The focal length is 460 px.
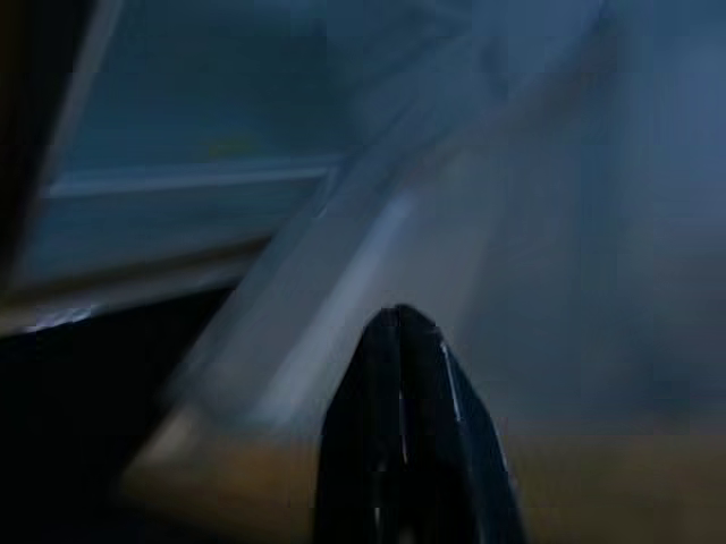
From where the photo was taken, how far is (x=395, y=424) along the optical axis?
6.9 cm

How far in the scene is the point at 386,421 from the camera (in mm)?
70

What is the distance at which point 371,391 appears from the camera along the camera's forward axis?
0.075m

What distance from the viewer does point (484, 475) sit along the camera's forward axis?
6.5 cm

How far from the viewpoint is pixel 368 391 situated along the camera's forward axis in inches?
2.97
